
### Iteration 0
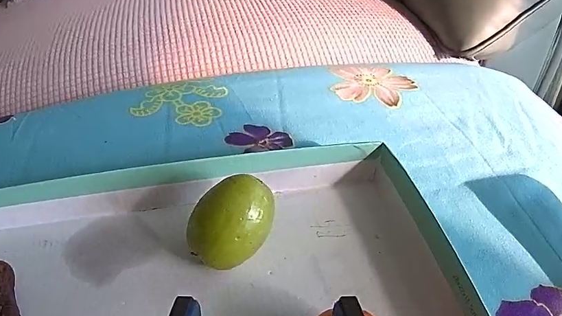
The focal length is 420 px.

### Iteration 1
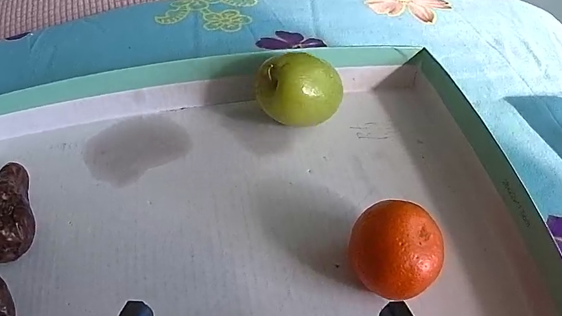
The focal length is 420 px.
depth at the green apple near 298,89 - 0.20 m

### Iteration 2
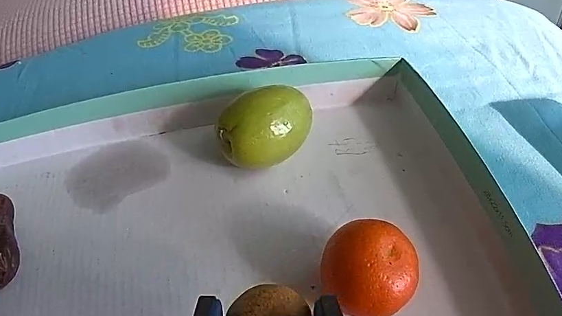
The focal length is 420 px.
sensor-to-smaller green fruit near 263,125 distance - 0.20 m
